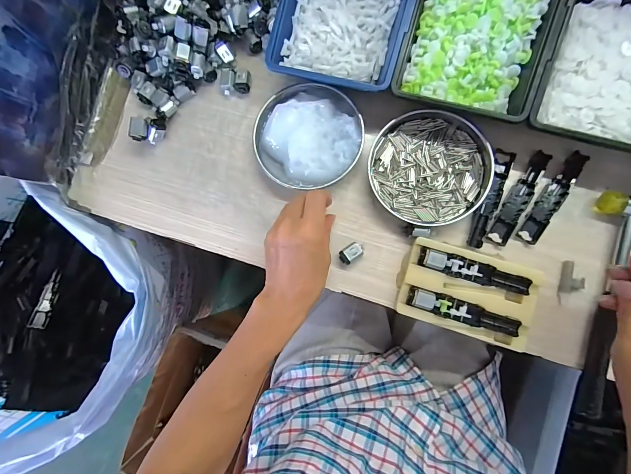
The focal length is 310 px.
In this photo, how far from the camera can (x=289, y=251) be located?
1.024ft

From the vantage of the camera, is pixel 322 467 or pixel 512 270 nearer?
pixel 322 467

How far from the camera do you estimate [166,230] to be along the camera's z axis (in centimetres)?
39.8

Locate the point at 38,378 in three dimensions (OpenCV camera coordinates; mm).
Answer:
(-465, 237, 527)

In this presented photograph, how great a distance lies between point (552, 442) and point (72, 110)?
76.0 centimetres

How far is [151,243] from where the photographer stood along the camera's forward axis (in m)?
0.515

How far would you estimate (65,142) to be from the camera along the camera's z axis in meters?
0.407

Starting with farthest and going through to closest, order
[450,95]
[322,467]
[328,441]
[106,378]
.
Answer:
[106,378] > [450,95] > [328,441] > [322,467]

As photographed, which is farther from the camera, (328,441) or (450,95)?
(450,95)

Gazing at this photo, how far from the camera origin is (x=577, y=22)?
1.057 feet

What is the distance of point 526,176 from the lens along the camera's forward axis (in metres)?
0.365

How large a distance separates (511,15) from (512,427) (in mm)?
587

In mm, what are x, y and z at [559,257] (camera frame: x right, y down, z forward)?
(277, 24, 356)

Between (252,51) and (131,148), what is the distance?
206 mm

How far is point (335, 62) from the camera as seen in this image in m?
0.371

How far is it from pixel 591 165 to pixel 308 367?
42.9 centimetres

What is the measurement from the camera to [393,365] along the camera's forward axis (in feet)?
1.500

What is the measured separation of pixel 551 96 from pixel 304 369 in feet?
1.454

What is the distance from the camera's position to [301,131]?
1.225 ft

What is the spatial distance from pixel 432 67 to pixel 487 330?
0.294m

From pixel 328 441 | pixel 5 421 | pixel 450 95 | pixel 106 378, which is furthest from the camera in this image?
pixel 5 421

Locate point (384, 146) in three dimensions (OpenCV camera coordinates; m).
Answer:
(0.083, -0.110, 0.382)
